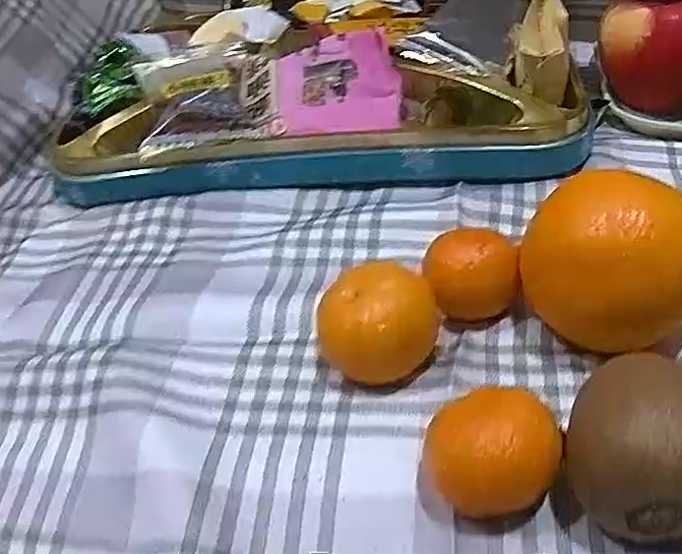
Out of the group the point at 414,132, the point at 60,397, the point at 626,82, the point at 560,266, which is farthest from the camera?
the point at 626,82

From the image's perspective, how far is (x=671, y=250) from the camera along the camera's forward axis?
0.758 ft

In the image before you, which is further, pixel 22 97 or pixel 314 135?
pixel 22 97

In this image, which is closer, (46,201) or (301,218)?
(301,218)

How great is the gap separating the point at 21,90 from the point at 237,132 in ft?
0.53

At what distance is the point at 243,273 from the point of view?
0.33m

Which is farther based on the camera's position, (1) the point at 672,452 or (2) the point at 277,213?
(2) the point at 277,213

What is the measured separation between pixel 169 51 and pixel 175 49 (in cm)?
1.2

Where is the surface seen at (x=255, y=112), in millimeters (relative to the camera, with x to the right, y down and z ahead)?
(-46, -87, 380)

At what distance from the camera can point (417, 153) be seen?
0.35 m

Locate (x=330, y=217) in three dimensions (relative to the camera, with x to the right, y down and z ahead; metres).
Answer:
(-0.005, -0.028, 0.347)

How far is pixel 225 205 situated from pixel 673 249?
0.728 ft

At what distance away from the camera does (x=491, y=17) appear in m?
0.42

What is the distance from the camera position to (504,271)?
27.4 cm

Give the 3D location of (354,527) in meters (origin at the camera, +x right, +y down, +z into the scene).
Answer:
(0.003, 0.079, 0.222)

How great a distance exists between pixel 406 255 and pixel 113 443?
0.15 m

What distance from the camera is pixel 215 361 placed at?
285 millimetres

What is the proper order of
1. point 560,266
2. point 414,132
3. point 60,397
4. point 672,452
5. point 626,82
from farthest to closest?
point 626,82 > point 414,132 > point 60,397 > point 560,266 > point 672,452

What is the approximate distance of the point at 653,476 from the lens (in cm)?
18.3

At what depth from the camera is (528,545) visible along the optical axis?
0.683 ft

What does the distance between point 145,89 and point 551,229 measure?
0.808 feet

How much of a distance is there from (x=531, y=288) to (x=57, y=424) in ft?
0.62

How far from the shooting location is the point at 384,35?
397mm
